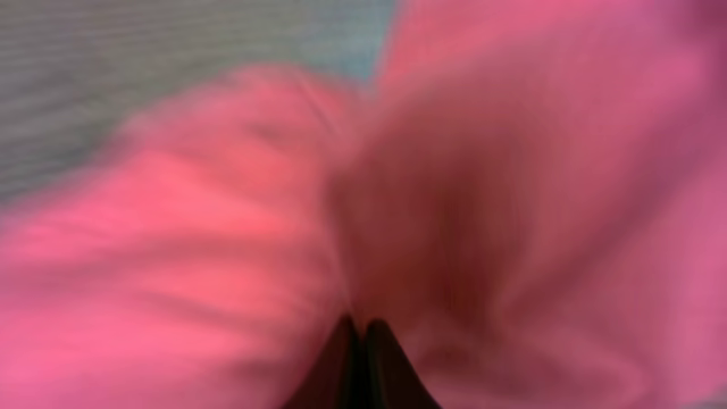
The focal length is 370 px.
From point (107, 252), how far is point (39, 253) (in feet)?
0.099

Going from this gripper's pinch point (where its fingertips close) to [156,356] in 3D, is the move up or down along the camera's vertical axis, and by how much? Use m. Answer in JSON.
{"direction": "down", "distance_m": 0.028}

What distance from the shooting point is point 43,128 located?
14.8cm

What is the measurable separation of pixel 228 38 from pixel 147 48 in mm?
34

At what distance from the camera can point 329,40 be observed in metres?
0.130

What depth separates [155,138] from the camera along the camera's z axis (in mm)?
143

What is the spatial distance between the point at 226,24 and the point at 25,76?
3.49 inches

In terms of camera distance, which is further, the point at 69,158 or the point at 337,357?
the point at 69,158

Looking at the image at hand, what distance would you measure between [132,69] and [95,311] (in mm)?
100

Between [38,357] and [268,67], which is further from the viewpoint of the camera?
[38,357]

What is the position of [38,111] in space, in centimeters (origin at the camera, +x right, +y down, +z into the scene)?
(-13.1, -3.7, 14.8)

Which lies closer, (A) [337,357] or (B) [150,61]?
(A) [337,357]

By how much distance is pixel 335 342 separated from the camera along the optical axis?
7.6 cm

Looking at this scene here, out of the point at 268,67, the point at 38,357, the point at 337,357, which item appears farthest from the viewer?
the point at 38,357

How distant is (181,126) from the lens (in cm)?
14.1

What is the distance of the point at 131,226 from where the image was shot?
0.492 feet

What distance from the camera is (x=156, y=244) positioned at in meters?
0.151

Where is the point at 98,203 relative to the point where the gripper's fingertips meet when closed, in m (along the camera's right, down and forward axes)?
(-0.107, -0.034, 0.054)

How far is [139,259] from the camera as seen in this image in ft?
0.495

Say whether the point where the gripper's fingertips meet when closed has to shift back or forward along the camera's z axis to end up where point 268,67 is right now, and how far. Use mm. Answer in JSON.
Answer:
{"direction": "forward", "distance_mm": 39}

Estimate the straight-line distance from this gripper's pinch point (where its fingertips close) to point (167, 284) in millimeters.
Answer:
97

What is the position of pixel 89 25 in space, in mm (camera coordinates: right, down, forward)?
(-106, -69, 142)

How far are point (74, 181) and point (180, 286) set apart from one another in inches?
2.39

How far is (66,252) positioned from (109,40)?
8.8cm

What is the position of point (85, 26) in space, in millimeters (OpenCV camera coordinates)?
(-107, -69, 143)

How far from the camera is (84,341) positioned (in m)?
0.152

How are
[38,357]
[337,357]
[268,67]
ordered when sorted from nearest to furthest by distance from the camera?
[337,357] < [268,67] < [38,357]
